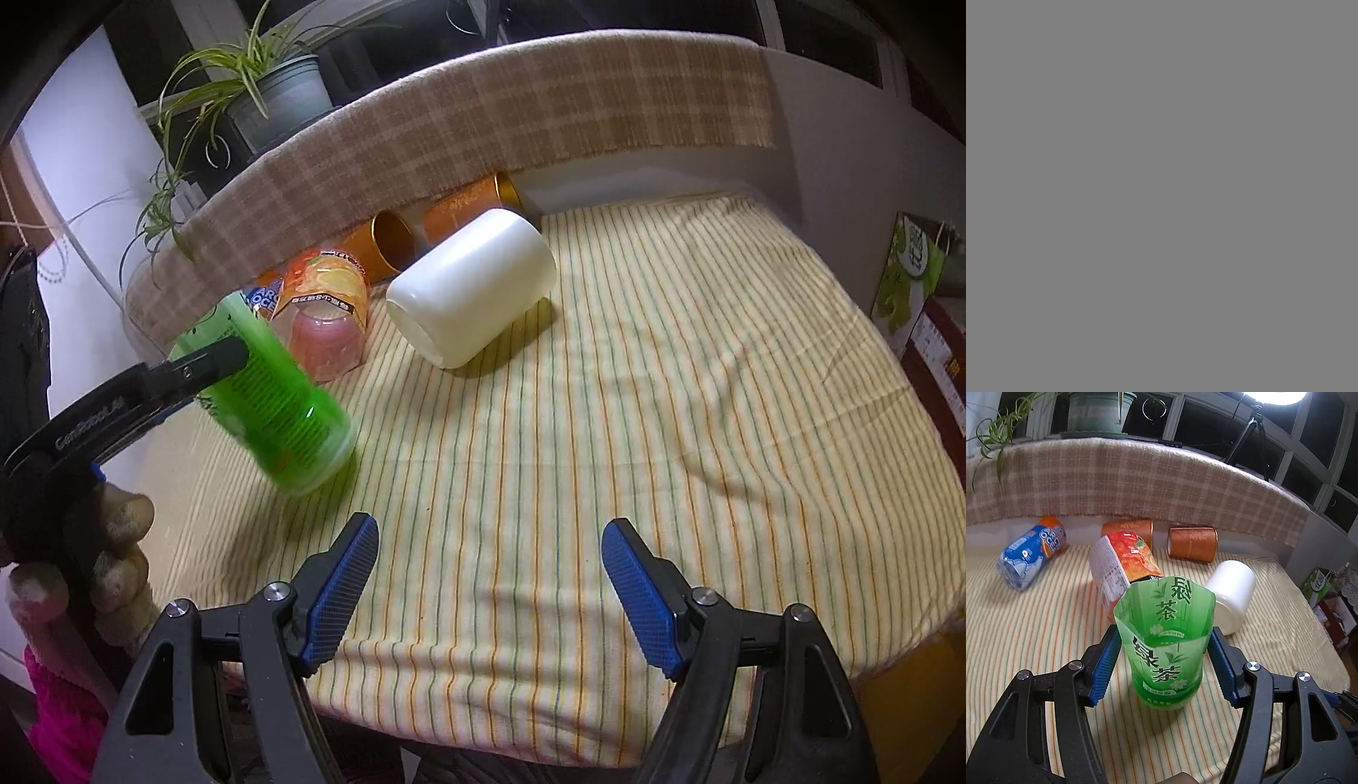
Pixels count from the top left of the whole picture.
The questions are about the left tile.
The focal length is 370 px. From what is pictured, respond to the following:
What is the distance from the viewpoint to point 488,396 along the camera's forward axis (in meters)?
0.222

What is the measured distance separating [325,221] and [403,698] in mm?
426

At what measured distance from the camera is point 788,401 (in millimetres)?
149

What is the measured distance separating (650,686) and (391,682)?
0.114m

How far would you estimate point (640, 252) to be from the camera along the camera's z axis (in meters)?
0.255

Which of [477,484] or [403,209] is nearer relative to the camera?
[477,484]

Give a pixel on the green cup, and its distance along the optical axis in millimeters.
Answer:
(275,401), 170 millimeters

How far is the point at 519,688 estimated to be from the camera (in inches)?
4.80

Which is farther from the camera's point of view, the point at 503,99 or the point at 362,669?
the point at 503,99

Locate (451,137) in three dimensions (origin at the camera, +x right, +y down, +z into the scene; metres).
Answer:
(-0.031, -0.261, 0.272)

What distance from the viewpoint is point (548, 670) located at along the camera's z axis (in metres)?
0.123

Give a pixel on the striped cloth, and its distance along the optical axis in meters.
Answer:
(664, 392), 0.181 meters

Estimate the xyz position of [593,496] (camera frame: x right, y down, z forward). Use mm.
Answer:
(50, 36, 165)

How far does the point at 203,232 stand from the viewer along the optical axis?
32.1 cm

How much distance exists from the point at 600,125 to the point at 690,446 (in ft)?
0.986

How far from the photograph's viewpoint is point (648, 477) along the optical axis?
16.0cm

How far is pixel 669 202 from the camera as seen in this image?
284mm

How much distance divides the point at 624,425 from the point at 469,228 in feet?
0.503

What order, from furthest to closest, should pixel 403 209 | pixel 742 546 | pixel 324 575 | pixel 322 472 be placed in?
pixel 403 209 > pixel 322 472 > pixel 742 546 > pixel 324 575
